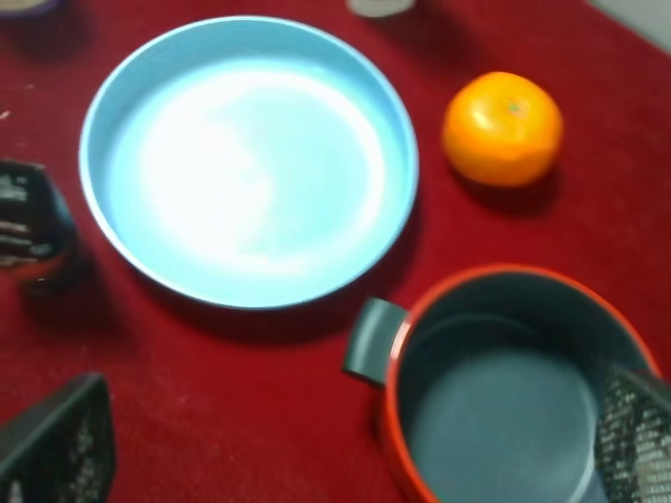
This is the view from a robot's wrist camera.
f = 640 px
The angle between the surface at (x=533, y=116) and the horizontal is 7°.
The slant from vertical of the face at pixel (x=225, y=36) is 21°.
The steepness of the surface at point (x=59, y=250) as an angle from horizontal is 88°.
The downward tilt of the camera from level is 67°.
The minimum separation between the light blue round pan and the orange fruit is 0.9 in.
